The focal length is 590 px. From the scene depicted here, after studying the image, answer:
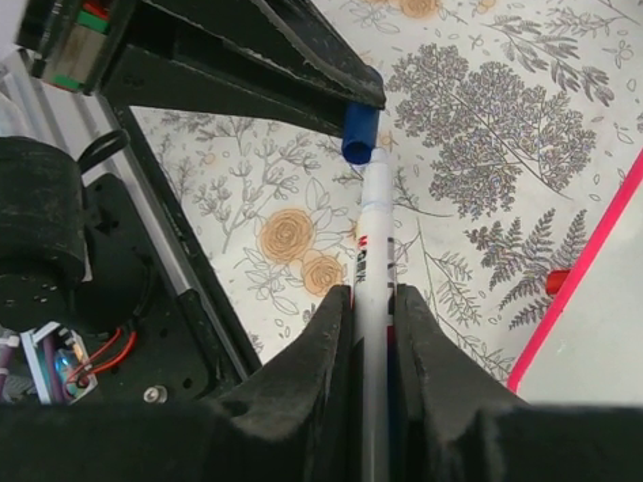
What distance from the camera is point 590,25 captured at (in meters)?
0.374

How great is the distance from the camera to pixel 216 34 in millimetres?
161

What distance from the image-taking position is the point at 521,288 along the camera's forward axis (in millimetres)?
328

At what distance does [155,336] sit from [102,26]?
0.890 ft

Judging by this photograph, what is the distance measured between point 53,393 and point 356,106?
33.4cm

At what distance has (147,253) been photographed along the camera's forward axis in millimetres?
422

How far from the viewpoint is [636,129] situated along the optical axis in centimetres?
33.6

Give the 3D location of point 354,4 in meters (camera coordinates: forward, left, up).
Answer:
(0.455, -0.026, 0.185)

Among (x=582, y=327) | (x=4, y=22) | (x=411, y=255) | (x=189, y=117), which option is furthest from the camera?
(x=4, y=22)

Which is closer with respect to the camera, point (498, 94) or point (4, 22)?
point (498, 94)

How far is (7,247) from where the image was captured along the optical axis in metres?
0.292

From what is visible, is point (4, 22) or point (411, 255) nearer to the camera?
point (411, 255)

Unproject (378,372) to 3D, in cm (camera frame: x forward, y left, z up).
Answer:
(10.4, -1.0, -2.3)

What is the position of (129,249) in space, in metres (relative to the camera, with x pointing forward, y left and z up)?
(0.410, 0.128, -0.005)

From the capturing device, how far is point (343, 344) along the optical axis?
100 mm

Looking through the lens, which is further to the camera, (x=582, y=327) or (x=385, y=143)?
(x=385, y=143)

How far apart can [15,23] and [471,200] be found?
1.535 feet

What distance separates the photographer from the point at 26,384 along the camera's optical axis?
1.427ft

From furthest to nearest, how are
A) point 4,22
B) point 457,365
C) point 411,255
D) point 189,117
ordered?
point 4,22 → point 189,117 → point 411,255 → point 457,365

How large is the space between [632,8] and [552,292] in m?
0.207

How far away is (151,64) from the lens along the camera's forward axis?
16.8 cm

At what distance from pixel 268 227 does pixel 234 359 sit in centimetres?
9.0

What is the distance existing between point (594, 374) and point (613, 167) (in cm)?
14.6
